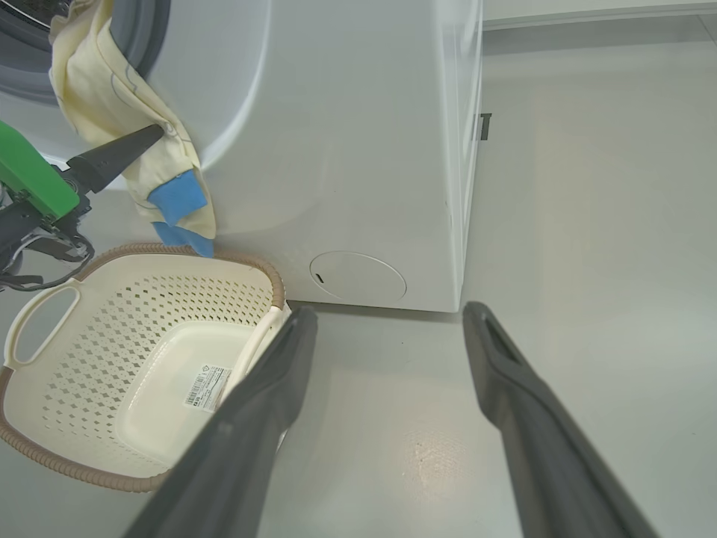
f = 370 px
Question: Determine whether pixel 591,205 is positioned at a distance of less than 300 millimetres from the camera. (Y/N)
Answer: N

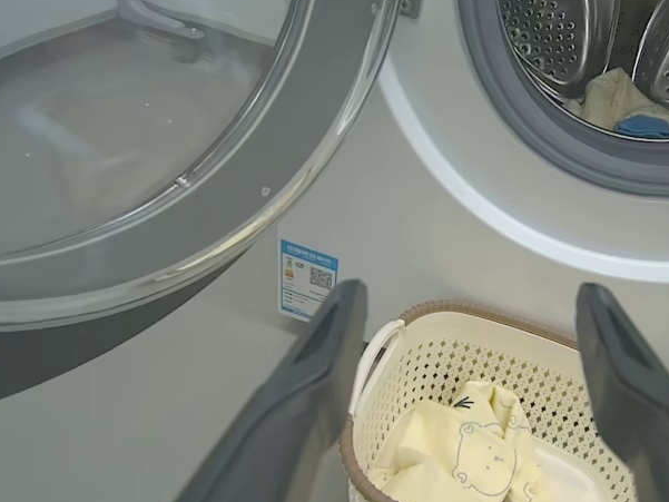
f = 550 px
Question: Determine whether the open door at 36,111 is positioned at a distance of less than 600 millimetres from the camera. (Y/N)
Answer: Y

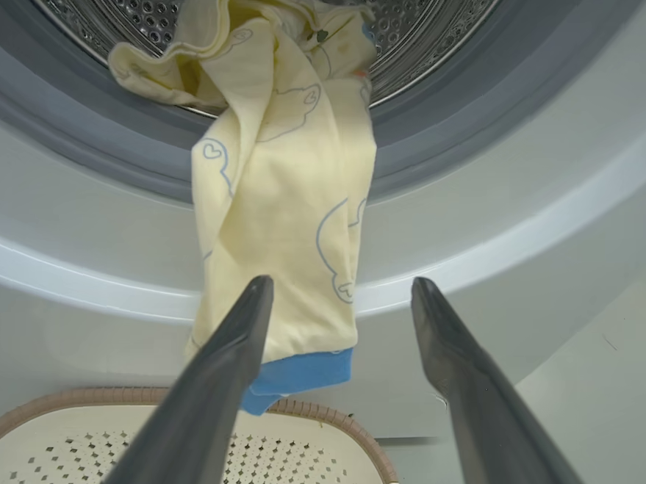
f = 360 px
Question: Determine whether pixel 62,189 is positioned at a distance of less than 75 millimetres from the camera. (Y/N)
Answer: N

